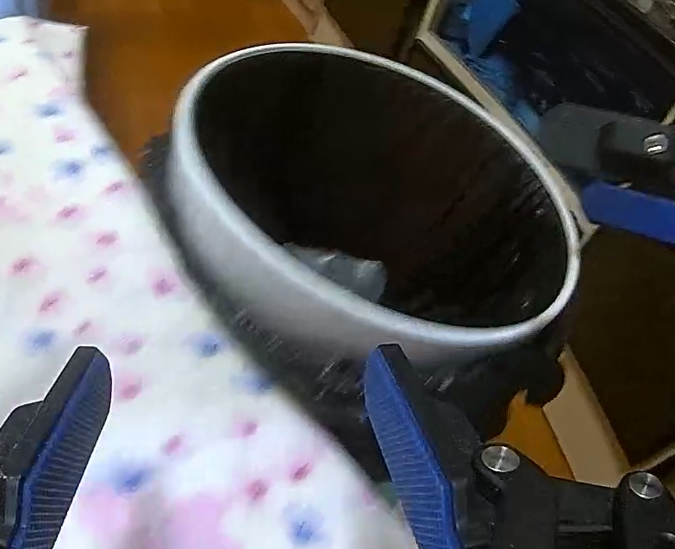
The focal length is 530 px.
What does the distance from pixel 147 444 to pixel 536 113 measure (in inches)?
37.24

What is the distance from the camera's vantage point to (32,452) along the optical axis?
73 mm

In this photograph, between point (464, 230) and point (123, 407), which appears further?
point (464, 230)

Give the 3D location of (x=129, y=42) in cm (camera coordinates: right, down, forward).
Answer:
(-57.0, -65.2, 131.3)

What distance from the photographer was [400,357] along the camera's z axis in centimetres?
11.2

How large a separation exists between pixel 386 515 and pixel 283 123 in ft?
0.720

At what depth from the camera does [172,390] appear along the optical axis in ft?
0.568

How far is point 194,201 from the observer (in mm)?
188

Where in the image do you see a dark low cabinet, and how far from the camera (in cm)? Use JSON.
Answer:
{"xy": [518, 34], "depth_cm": 92.0}

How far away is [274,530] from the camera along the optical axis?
0.156m

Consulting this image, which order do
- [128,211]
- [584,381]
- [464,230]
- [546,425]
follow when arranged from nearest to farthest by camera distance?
[128,211] → [464,230] → [584,381] → [546,425]

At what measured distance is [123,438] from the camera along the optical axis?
157mm

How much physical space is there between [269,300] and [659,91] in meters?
0.760

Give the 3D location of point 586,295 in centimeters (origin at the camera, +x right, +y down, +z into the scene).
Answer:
(43.0, 4.4, 84.2)

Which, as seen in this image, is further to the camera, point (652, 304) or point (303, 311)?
point (652, 304)

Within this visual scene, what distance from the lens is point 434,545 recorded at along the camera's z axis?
7.4cm

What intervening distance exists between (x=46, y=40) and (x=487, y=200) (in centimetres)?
29.9

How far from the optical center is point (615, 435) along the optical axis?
2.617 ft

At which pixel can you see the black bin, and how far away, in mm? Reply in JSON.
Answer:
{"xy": [225, 258], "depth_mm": 184}
